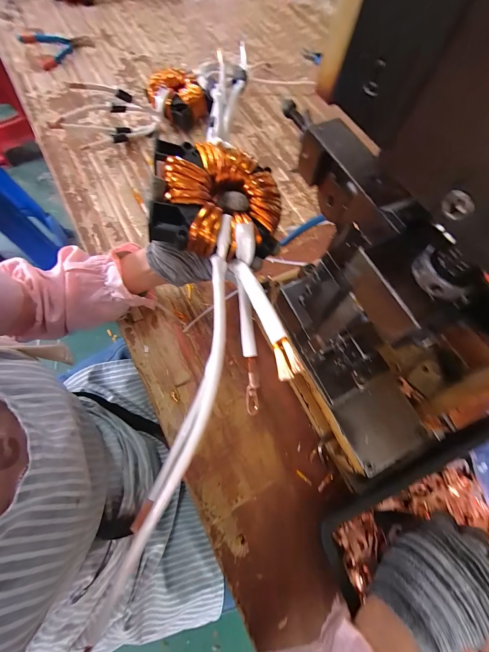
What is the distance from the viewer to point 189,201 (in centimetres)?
24.2

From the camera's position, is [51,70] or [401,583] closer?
[401,583]

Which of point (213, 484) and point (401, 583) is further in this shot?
point (213, 484)

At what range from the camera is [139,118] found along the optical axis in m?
0.547

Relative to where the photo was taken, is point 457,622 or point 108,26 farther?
point 108,26

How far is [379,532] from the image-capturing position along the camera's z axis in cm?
30.5

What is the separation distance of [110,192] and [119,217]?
6.5 cm

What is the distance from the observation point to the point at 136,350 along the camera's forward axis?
0.376 metres

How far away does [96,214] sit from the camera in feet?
1.494

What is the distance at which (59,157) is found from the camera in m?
0.506

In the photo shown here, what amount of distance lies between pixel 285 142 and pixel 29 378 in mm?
628

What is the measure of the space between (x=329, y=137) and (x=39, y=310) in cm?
37.9

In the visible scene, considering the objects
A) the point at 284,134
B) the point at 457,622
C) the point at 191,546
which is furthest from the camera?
the point at 284,134

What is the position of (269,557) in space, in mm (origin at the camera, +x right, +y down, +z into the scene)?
(30, 269, 300)

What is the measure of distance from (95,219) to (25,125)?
1525mm

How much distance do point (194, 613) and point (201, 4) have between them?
146.5 centimetres

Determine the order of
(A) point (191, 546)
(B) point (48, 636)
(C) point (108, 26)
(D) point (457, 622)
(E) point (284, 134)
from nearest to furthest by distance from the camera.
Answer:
(D) point (457, 622) → (B) point (48, 636) → (A) point (191, 546) → (E) point (284, 134) → (C) point (108, 26)

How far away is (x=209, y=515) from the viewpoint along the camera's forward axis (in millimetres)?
308

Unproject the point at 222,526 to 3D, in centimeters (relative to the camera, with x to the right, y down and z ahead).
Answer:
(-2.5, 23.6, 30.5)

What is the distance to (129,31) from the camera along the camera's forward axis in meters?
0.705

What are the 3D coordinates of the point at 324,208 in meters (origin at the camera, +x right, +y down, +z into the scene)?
(0.072, -0.106, 0.233)

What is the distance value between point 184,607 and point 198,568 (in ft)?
0.162

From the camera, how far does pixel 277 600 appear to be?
28.6 centimetres
